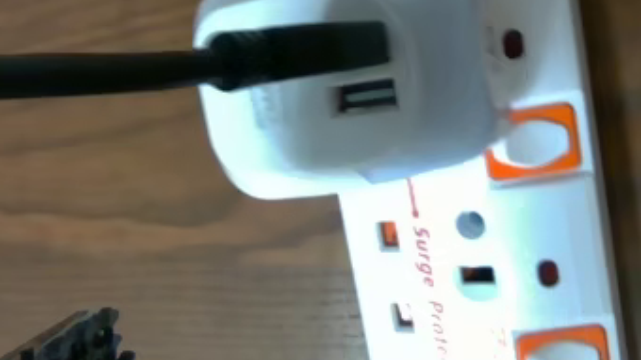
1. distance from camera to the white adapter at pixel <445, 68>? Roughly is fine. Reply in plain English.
The depth of the white adapter at pixel <445, 68> is 11 centimeters.
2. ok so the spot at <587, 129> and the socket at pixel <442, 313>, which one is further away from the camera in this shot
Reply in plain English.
Between the spot at <587, 129> and the socket at pixel <442, 313>, the object deeper in the scene is the socket at pixel <442, 313>.
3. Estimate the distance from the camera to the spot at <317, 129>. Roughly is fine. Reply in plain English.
The z-distance from the camera to the spot at <317, 129> is 12 centimeters.
